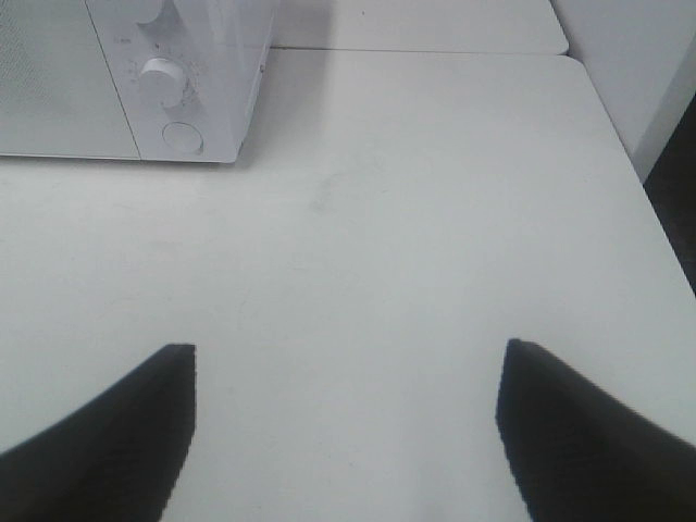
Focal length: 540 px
> Would a small leftward shift of the gripper, as seen by the wrist camera, take it toward or away from the round button seen at (182, 136)?
a. away from
b. toward
b. toward
> Suppose the round button seen at (182, 136) stays put and the gripper edges right from the camera's view. Does the gap between them shrink?
a. yes
b. no
b. no
> Stitching this image onto the left end of a panorama, would the microwave seen at (107, 78) sit nearer the stitch line than the far edge?
a. no
b. yes
a. no
